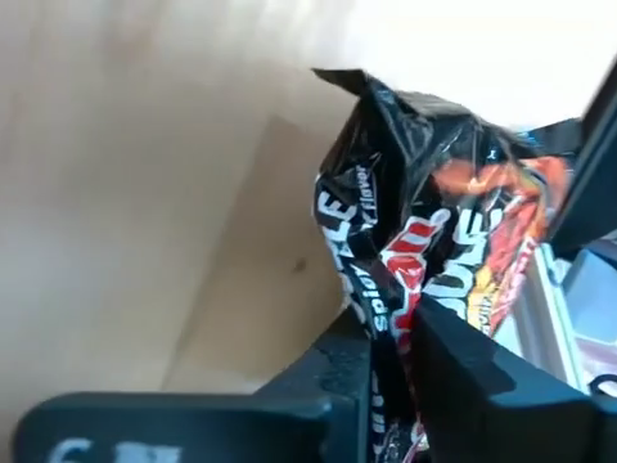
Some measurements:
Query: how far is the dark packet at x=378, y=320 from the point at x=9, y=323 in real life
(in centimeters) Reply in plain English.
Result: Straight line: 7.9 centimeters.
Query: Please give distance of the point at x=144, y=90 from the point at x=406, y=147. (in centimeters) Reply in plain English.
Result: It's about 5.4 centimeters.
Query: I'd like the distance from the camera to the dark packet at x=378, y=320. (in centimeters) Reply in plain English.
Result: It's 8.2 centimeters away.
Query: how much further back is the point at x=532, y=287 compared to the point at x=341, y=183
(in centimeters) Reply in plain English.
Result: by 10.6 centimeters
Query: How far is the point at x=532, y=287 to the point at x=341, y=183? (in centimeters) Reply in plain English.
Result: The distance is about 15.1 centimeters.
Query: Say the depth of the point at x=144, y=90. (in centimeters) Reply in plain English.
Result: Looks like 8.7 centimeters.
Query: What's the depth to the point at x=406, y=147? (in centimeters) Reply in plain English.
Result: The point at x=406, y=147 sits about 8.1 centimeters away.
